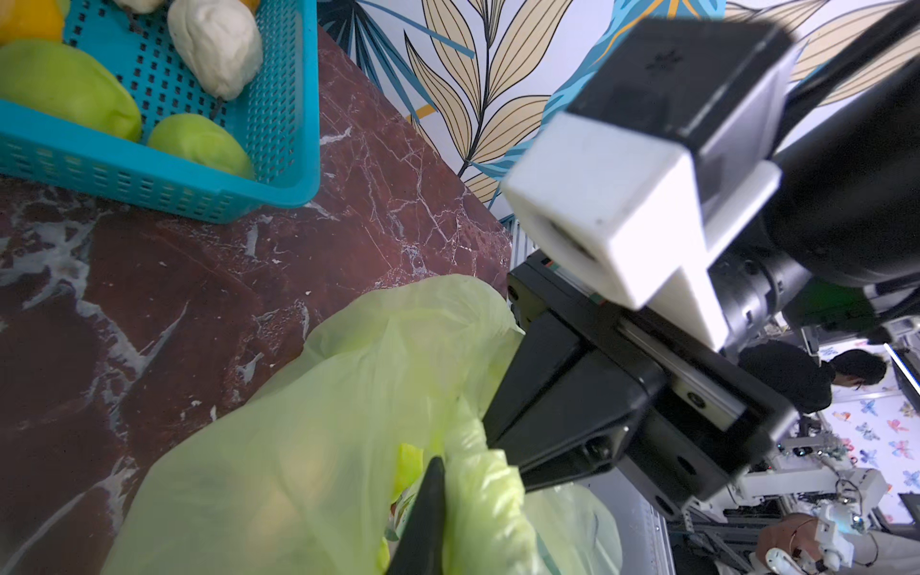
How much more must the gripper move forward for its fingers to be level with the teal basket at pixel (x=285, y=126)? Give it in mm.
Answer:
~250 millimetres
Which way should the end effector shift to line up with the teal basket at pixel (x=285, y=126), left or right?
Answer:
left
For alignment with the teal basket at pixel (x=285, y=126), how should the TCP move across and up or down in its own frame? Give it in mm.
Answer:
153 millimetres left, 77 millimetres up
